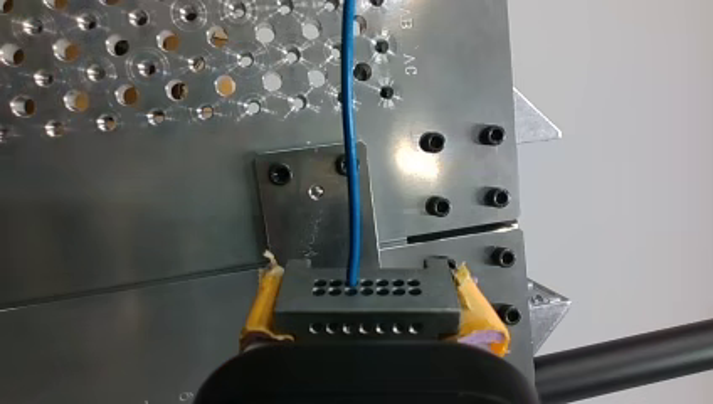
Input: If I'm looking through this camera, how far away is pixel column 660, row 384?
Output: 31.7 centimeters
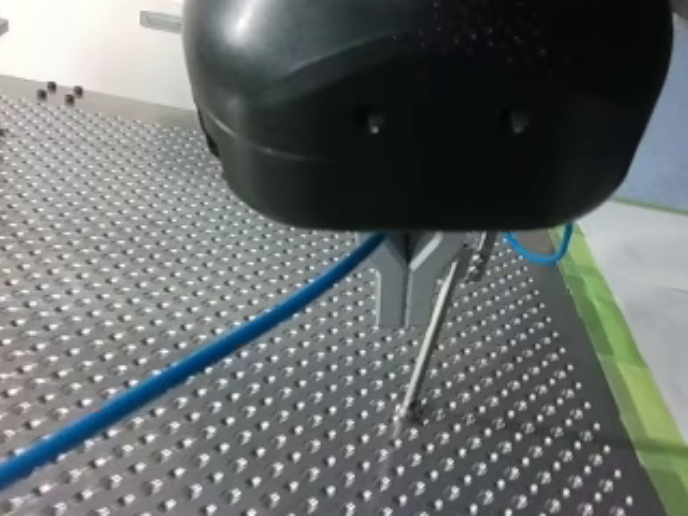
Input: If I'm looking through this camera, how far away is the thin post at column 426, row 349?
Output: 38.2 centimeters
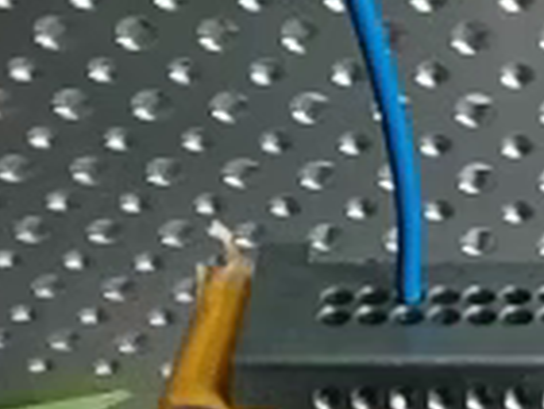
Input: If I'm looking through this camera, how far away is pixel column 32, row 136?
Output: 30.9 centimeters
